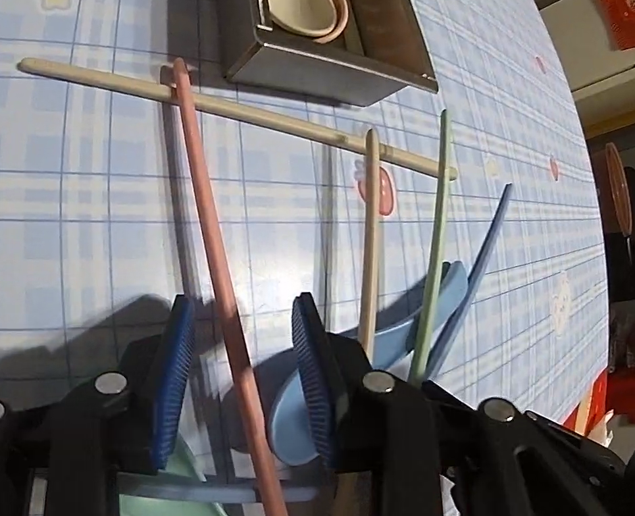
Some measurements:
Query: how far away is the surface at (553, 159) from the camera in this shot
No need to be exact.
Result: Roughly 0.38 meters
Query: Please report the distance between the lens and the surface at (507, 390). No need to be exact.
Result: Roughly 0.27 meters
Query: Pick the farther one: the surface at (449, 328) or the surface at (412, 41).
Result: The surface at (449, 328)
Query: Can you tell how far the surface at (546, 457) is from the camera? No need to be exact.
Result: Roughly 0.07 meters
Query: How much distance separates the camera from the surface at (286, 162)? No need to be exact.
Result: Roughly 0.16 meters
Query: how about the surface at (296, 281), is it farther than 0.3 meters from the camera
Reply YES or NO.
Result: NO
